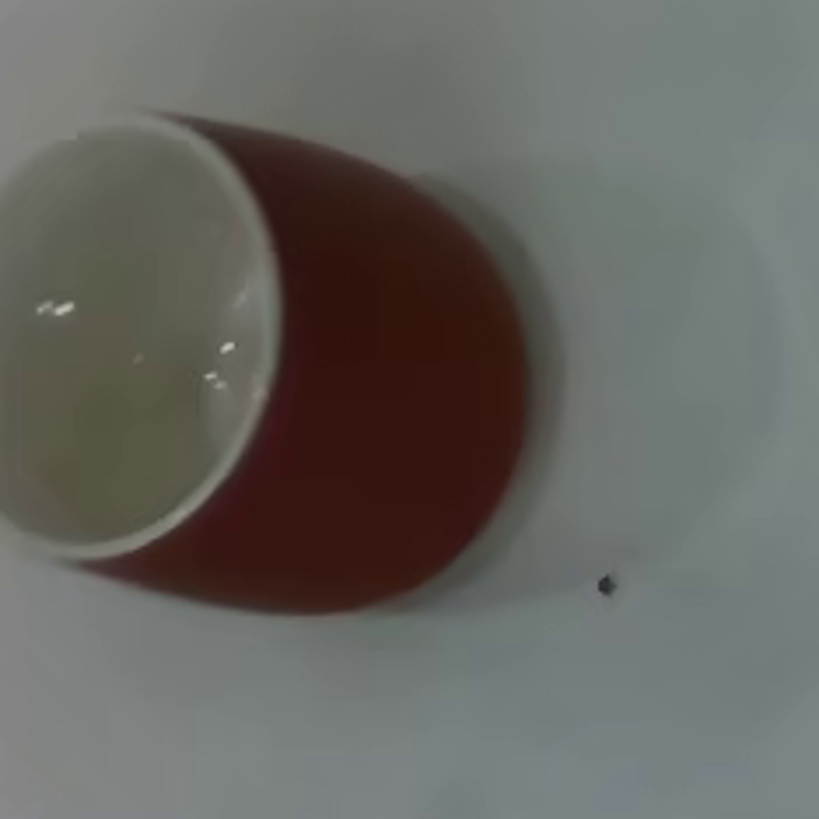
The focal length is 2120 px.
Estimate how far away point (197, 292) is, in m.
0.412
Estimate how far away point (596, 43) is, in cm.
45.1
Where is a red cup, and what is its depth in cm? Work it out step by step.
Pixel: (215, 355)
Endpoints: (155, 585), (268, 133)
Span in pixels = √((268 - 155)² + (585 - 133)²) = 466 px
Physical span ≈ 8.6 cm
Depth = focal length × physical span / span in pixels = 2120 × 8.6 / 466 = 39.1 cm
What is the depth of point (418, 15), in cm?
47.0
